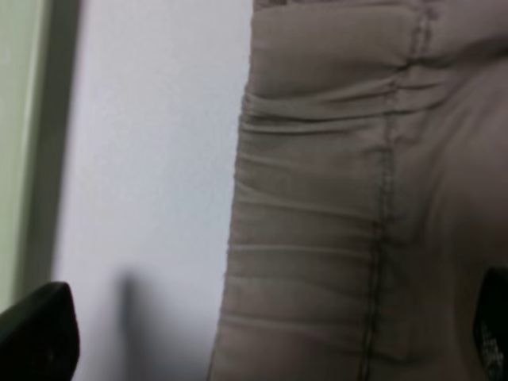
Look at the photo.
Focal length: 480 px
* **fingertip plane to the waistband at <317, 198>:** 1.2 cm
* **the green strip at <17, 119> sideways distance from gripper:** Left: 7.1 cm
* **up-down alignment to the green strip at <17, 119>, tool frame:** Up: 4.2 cm
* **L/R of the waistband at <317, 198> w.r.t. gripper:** Right
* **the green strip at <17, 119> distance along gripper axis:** 3.3 cm
